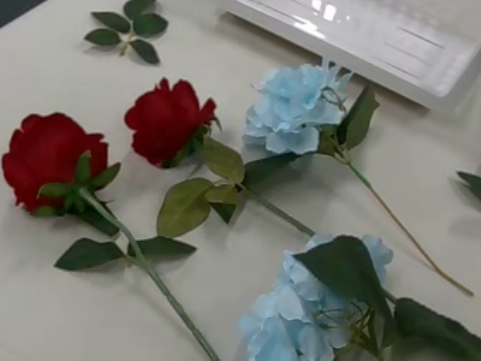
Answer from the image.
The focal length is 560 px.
Q1. Of the bloom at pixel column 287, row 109 and the rose at pixel column 160, row 125, how many sit further right in the photo than the rose at pixel column 160, row 125: one or none?
Options: none | one
A1. one

Q2. To wedge a folded napkin into the gap between the bloom and the rose at pixel column 160, row 125, which side of the rose at pixel column 160, row 125 should it go against, from the camera's view: right or left?
Options: left | right
A2. right

